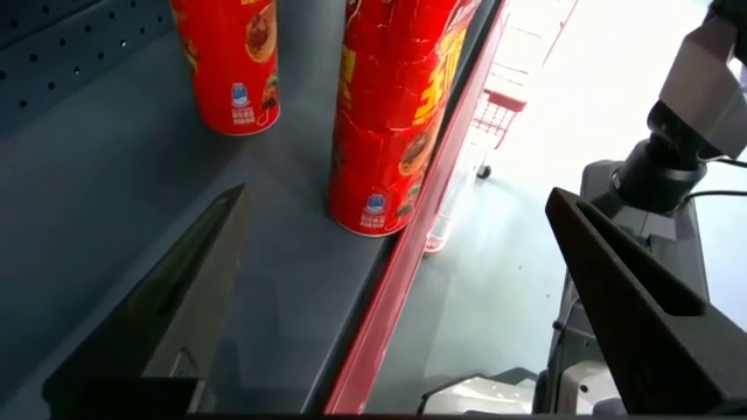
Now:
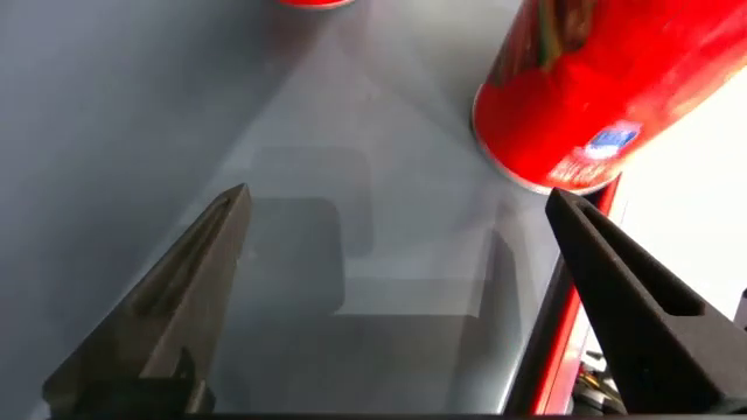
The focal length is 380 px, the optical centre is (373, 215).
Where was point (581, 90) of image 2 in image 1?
[352, 180]
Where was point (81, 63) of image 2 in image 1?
[83, 164]
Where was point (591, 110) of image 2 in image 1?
[359, 189]
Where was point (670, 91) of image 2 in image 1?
[382, 180]
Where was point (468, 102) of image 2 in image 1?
[324, 189]
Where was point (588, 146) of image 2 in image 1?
[368, 207]
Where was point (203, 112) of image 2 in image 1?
[164, 193]
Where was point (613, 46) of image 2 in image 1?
[354, 162]
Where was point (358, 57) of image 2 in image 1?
[261, 164]
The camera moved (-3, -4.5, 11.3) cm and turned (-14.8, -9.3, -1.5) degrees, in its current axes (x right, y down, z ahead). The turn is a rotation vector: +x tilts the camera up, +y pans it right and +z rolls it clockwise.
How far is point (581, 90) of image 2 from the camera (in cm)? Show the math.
Match in image 1: (352, 180)
Lens distortion: small
Without the rotation = (352, 180) rotated by (14.8, 9.3, 1.5) degrees = (417, 76)
Disparity in x = 417 - 581 = -164 px
Pixels from centre = 417 - 373 = 44 px
Depth = (focal length * move right - pixels from centre * move ahead) / disparity = (380 * (-3) - 44 * 11.3) / (-164) = (-1140 - 497.2) / (-164) = -1637.2 / (-164) = 10.0 cm
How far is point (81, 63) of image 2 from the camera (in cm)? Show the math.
Match in image 1: (83, 164)
Lens distortion: small
Without the rotation = (83, 164) rotated by (14.8, 9.3, 1.5) degrees = (157, 62)
Disparity in x = 157 - 81 = 76 px
Pixels from centre = 157 - 373 = -216 px
Depth = (focal length * move right - pixels from centre * move ahead) / disparity = (380 * (-3) - (-216) * 11.3) / 76 = (-1140 - (-2440.8)) / 76 = 1300.8 / 76 = 17.1 cm
